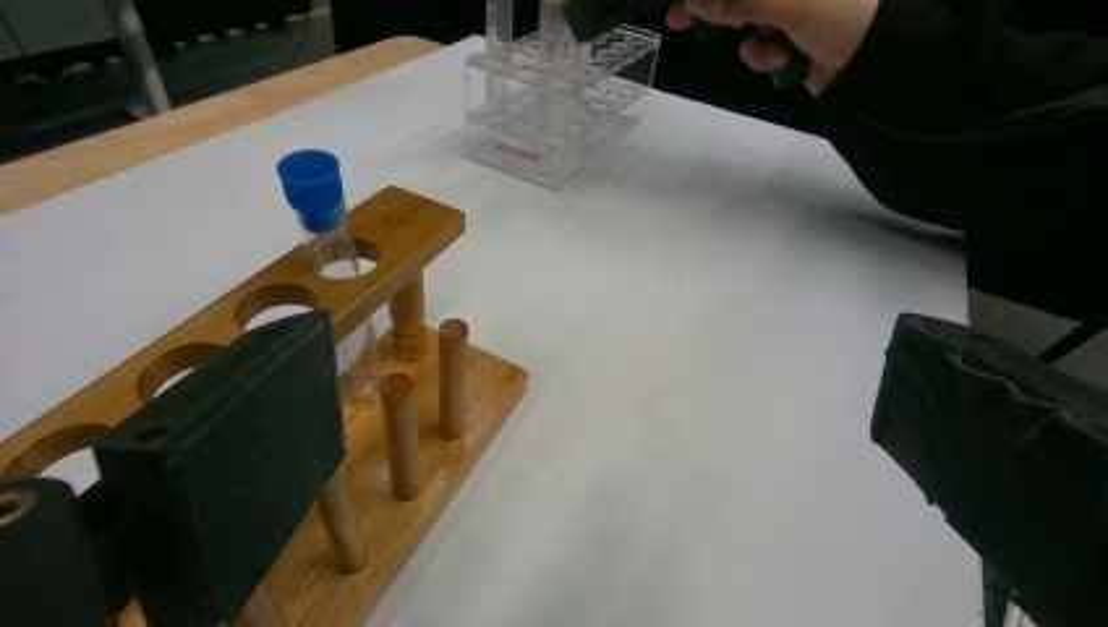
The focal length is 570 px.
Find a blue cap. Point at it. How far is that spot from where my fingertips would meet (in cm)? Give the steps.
Where the fingertips would meet: pixel (602, 352), depth ≈ 11.4 cm
Blue cap: pixel (309, 176), depth ≈ 15.4 cm
Ahead = object depth − fingertip depth = 15.4 − 11.4 = 4.0 cm
Right of the fingertips ≈ -7.6 cm
Down from the fingertips ≈ -4.5 cm
Total distance = √(ahead² + right² + down²) = √(4.0² + (-7.6)² + (-4.5)²) = 9.7 cm
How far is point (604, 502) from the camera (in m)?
0.225
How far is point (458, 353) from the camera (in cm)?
18.9
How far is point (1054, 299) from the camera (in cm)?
120.8
